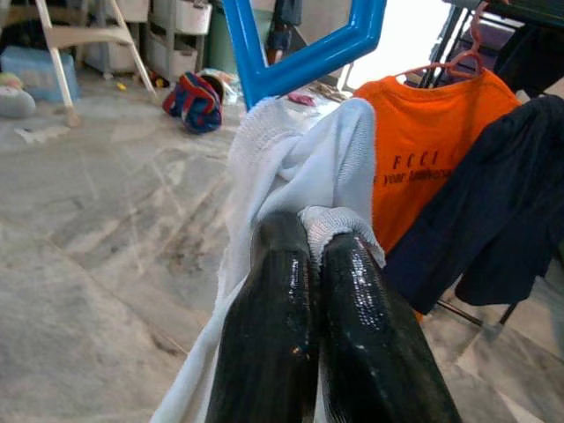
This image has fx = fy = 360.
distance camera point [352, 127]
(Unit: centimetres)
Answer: Close to 10.5 centimetres.
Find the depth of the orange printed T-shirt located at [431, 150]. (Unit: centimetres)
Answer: I'd estimate 67.6 centimetres.
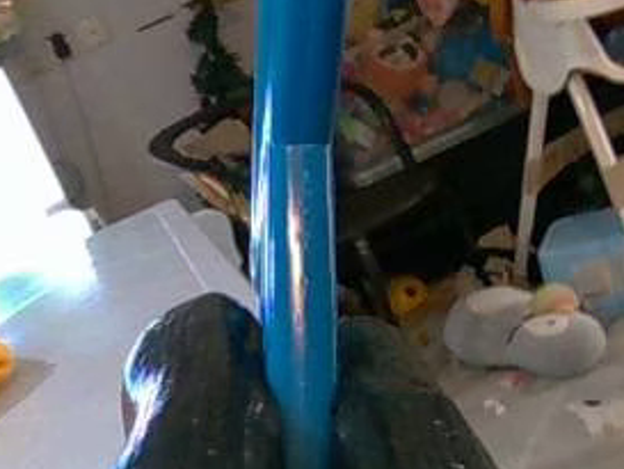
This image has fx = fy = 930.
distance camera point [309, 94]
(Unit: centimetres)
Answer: Close to 9.3 centimetres.
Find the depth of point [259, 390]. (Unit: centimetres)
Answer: I'd estimate 8.1 centimetres.
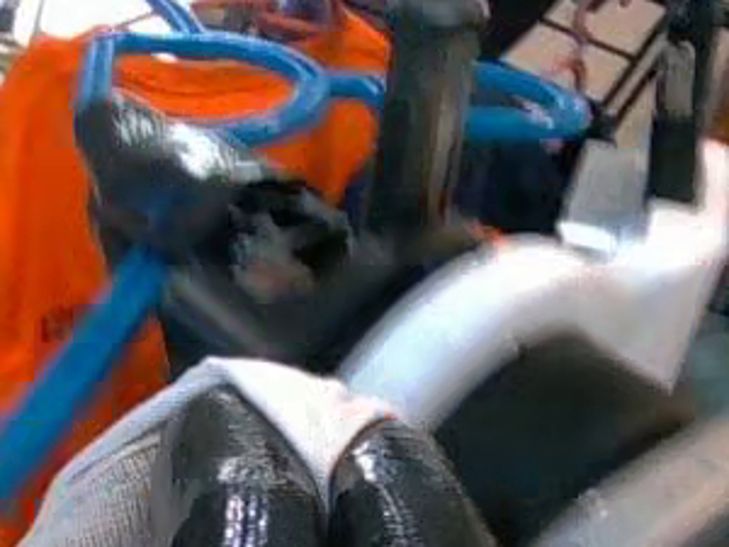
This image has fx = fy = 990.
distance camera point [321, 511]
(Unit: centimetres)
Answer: Close to 7.6 centimetres.
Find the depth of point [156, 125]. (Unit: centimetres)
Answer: I'd estimate 21.0 centimetres.
